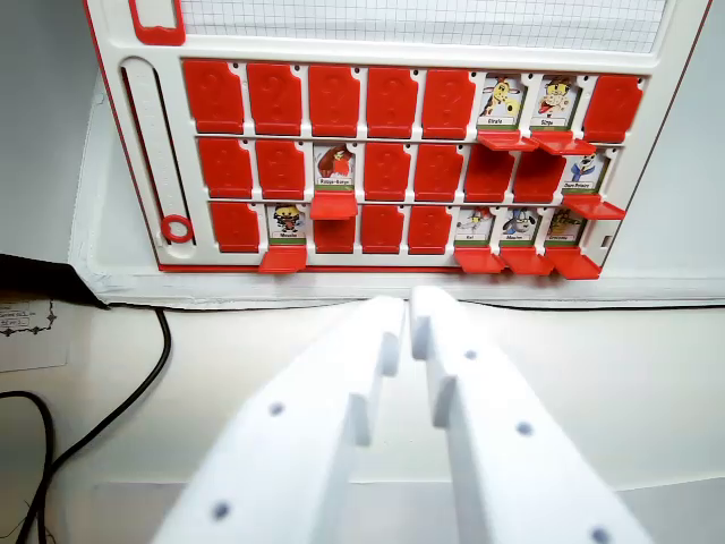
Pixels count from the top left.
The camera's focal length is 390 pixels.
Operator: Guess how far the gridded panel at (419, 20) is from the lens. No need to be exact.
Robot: 8 inches
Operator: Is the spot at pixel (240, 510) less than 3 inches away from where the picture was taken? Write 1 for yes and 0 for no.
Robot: 1
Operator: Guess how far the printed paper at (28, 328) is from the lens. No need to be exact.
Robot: 11 inches
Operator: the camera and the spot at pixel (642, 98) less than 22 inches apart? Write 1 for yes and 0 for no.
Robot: 1
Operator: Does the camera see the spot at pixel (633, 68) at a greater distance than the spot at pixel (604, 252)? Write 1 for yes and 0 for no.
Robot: 0
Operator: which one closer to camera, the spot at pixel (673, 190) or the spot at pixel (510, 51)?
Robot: the spot at pixel (510, 51)
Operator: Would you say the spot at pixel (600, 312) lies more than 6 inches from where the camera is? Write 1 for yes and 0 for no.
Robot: 1
